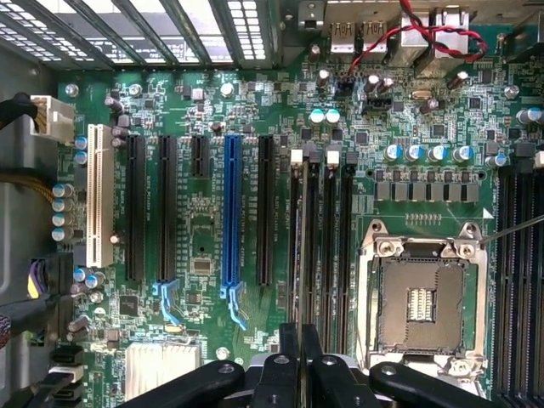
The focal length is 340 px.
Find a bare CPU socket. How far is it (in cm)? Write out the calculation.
Location: (420, 307)
Opposite edges: (358, 296), (485, 300)
Span in the image = sqrt((485 - 358)^2 + (300 - 296)^2) = 127 px
Physical span: about 7.7 cm
Distance from the camera = focal length * physical span / span in the image = 340 * 7.7 / 127 = 20.6 cm
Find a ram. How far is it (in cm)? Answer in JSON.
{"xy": [298, 246], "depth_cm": 20.6}
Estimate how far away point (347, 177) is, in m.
0.20
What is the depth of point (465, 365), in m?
0.20
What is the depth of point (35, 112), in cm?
17.5
